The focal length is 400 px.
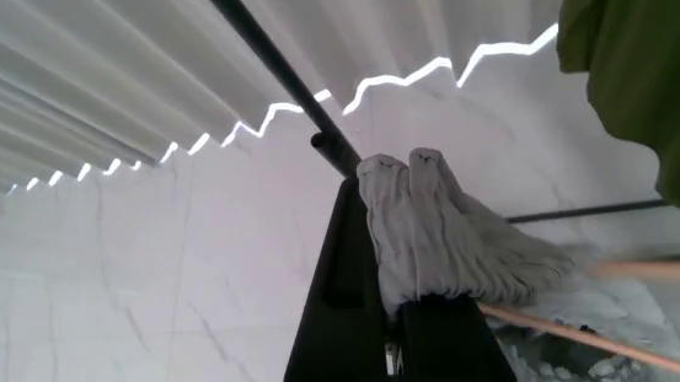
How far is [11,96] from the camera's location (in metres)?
1.299

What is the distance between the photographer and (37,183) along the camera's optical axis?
205.4cm

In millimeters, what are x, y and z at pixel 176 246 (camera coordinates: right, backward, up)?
(-635, -1544, -216)

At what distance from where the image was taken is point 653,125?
54.7cm

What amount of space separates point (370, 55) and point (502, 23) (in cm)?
40.3

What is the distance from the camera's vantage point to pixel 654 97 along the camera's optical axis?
0.508 m

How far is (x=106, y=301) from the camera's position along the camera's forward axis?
61.99 inches

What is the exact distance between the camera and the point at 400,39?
1222mm

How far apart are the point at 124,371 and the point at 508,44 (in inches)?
67.36

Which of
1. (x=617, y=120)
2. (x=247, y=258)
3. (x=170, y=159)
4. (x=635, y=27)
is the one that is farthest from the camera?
(x=170, y=159)

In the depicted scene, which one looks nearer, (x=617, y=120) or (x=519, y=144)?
(x=617, y=120)

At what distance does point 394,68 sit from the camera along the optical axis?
1.352m

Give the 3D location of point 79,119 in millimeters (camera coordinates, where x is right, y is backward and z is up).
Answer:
(-949, -1439, 260)

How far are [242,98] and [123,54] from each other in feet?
1.316

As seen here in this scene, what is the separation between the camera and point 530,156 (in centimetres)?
114.7

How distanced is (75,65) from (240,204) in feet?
2.232

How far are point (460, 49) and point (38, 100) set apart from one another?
1.406 metres

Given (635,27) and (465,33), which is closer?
(635,27)

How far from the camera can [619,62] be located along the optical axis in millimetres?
525

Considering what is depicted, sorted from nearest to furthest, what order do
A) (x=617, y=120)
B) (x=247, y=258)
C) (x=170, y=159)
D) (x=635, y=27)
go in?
(x=635, y=27)
(x=617, y=120)
(x=247, y=258)
(x=170, y=159)

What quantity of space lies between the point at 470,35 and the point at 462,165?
0.388 m

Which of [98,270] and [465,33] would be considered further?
[98,270]

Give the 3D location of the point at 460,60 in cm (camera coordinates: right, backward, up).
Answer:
(38.7, -127.7, 41.7)
